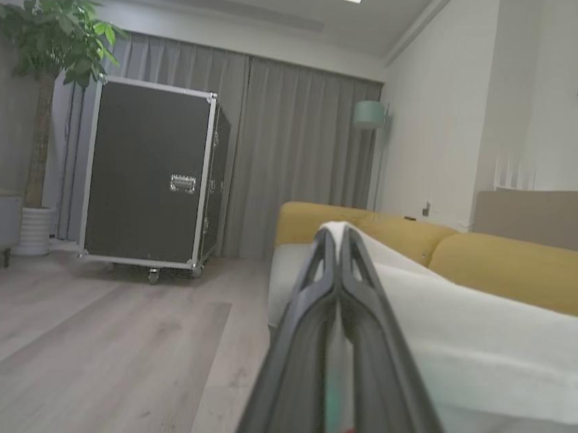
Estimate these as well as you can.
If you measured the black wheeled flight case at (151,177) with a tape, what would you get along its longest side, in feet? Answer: 3.8
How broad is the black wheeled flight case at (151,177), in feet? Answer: 2.3
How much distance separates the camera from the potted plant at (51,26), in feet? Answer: 7.0
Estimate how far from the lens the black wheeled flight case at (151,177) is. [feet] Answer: 6.9
